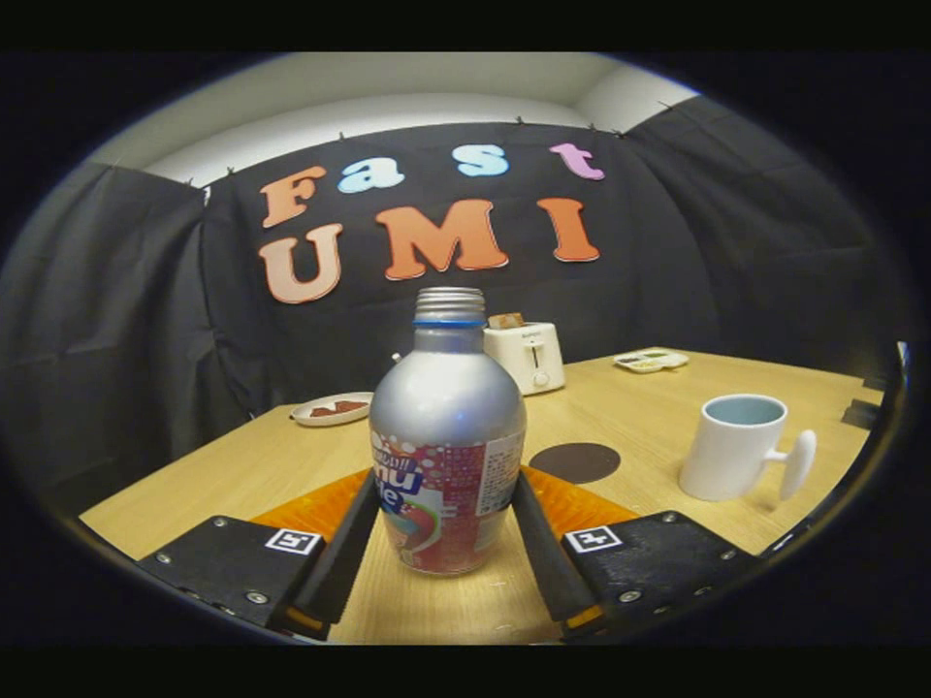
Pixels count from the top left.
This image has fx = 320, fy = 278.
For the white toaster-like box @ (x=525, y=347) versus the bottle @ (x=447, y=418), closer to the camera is the bottle.
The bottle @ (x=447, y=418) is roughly 5.7 cm across.
